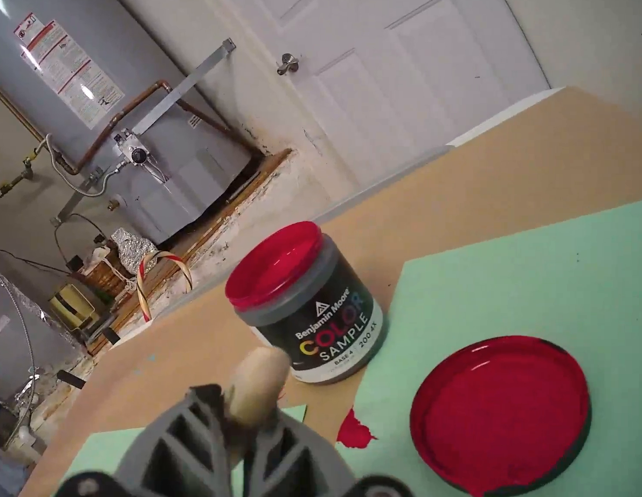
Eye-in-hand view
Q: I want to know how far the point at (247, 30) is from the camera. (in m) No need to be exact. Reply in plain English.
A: The camera is separated from the point at (247, 30) by 1.49 meters.
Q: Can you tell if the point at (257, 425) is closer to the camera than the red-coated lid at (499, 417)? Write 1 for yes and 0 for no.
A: 1
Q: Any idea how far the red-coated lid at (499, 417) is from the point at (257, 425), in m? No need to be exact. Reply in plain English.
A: Going straight from the red-coated lid at (499, 417) to the point at (257, 425) covers 0.12 meters.
